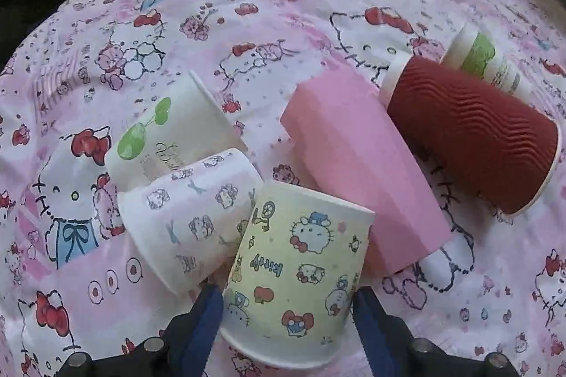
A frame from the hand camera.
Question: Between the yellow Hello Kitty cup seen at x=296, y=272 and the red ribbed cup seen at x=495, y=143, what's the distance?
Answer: distance from the yellow Hello Kitty cup seen at x=296, y=272 to the red ribbed cup seen at x=495, y=143 is roughly 14.5 cm

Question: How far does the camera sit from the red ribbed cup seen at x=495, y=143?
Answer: The range from the camera to the red ribbed cup seen at x=495, y=143 is 12.9 cm.

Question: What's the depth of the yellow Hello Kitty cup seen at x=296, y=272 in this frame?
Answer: Measured from the camera, the yellow Hello Kitty cup seen at x=296, y=272 is 9.8 cm away.

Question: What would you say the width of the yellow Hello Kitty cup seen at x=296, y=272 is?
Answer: For the yellow Hello Kitty cup seen at x=296, y=272, the width is 4.9 cm.

